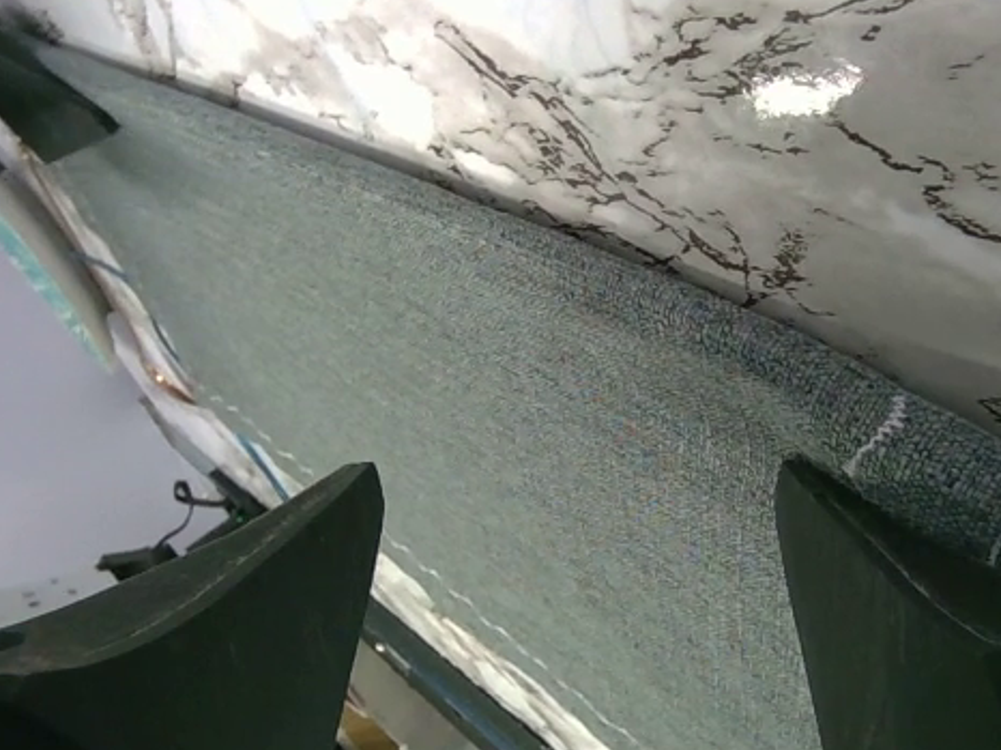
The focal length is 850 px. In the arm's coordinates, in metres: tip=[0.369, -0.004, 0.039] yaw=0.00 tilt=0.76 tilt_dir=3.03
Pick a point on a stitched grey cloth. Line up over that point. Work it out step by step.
Stitched grey cloth: at (574, 420)
Where the gripper would land: (670, 404)
Error right in the image ≈ -0.029 m
Error up in the image ≈ -0.028 m
Image right, in the arm's axes = (cos(yaw), sin(yaw)) = (cos(0.00), sin(0.00)) = (1.000, 0.000)
Image up, in the arm's axes = (-sin(yaw), cos(yaw)) = (0.000, 1.000)
Move = error right × image right + error up × image up = -0.029 × (1.000, 0.000) + (-0.028) × (0.000, 1.000) = (-0.029, -0.028) m
New position = tip + move = (0.369, -0.004) + (-0.029, -0.028) = (0.340, -0.032) m
Distance to move = √((-0.029)² + (-0.028)²) = 0.040 m
Lined up before the move (within 0.02 m)? 0.040 ≥ 0.02, so no
